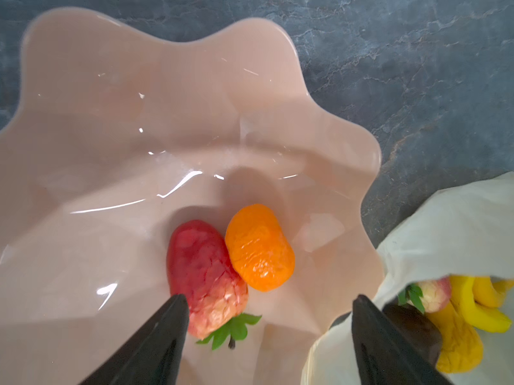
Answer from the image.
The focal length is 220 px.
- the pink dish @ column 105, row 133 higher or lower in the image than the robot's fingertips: Higher
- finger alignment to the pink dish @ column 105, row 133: Left 3.7 inches, up 2.2 inches
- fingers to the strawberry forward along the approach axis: 1.8 inches
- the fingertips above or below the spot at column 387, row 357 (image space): Above
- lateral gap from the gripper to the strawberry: Left 1.6 inches
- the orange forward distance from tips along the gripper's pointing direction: 1.9 inches
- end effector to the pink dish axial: 2.6 inches
